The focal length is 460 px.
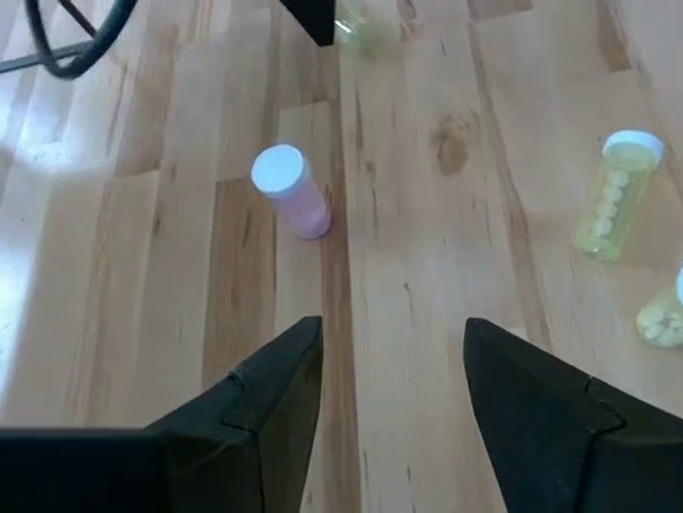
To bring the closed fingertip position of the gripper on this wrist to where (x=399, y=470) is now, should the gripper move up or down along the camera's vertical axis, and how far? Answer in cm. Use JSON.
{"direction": "down", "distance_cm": 8.0}

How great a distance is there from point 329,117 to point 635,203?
0.186 metres

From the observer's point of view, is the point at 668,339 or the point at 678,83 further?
the point at 678,83

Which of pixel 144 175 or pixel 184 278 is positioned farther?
pixel 144 175

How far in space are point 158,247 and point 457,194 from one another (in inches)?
7.39

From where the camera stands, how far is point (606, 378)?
0.670 feet

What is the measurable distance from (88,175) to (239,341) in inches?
7.16

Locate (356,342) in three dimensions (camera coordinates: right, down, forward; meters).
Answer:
(0.008, 0.045, 0.241)

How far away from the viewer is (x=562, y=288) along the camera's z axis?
22.4 cm

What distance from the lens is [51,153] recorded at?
357 millimetres

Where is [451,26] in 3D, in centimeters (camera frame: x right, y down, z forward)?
(7.4, -15.4, 30.6)

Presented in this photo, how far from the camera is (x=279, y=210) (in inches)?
9.34

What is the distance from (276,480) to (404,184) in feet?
0.727

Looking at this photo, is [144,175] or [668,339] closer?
[668,339]

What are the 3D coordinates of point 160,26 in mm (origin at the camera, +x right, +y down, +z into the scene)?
(-149, -189, 385)

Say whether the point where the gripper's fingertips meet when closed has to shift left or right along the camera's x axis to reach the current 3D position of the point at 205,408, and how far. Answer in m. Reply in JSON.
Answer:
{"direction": "left", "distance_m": 0.033}

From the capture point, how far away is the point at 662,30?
265mm

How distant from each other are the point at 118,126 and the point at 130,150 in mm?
29

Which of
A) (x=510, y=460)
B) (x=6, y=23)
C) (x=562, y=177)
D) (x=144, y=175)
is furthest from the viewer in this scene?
(x=6, y=23)

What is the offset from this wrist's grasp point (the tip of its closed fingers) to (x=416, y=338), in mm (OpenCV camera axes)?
(24, 22, 124)

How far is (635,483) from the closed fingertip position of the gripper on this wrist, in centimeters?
6.1

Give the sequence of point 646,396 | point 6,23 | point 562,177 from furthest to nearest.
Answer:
point 6,23
point 562,177
point 646,396

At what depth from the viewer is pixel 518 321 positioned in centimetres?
22.4

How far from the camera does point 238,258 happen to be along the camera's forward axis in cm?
27.8

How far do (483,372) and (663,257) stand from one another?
0.181 meters

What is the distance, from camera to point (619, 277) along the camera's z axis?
21.9 cm

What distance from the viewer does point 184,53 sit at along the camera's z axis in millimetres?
364
